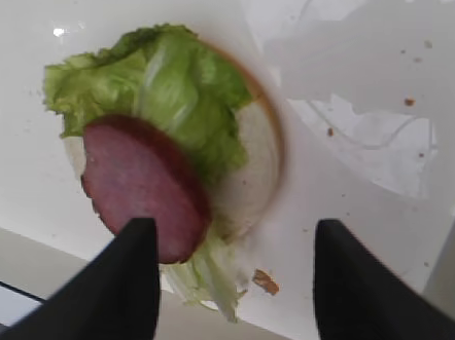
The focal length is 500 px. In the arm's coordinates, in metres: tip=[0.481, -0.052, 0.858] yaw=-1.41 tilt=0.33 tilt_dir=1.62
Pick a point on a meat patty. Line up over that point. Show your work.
Meat patty: pixel (137, 176)
Spot straight below the gripper: (305, 136)
Gap right in the picture ≈ -0.051 m
Gap up in the picture ≈ -0.006 m
Picture right, in the arm's axes = (cos(yaw), sin(yaw)) = (cos(-1.41), sin(-1.41)) = (0.160, -0.987)
Picture up, in the arm's axes = (-sin(yaw), cos(yaw)) = (0.987, 0.160)
Move = gap right · picture right + gap up · picture up = -0.051 · (0.160, -0.987) + (-0.006) · (0.987, 0.160) = (-0.014, 0.049) m
Target = tip + move = (0.481, -0.052) + (-0.014, 0.049) = (0.467, -0.003) m
Length of the move = √((-0.014)² + 0.049²) = 0.051 m
Lined up before moving (within 0.02 m)? 0.051 ≥ 0.02, so no
